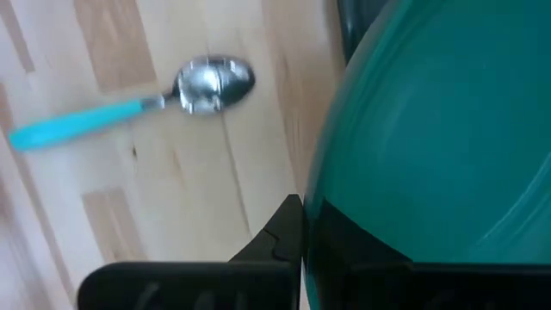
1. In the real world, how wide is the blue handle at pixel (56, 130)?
1.5 cm
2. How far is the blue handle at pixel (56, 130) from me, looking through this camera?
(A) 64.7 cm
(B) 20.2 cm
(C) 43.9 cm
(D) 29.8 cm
B
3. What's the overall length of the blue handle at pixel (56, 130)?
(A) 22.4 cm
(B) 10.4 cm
B
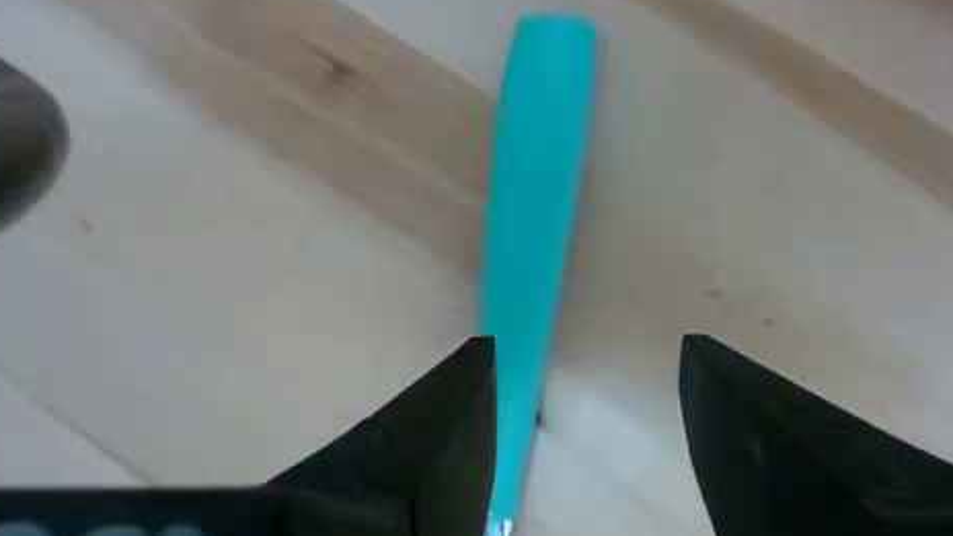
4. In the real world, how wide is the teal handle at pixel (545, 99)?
1.8 cm
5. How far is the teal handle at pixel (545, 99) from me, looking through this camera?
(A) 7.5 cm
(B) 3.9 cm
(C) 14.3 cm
C
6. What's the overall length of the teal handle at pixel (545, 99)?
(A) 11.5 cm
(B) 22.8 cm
A
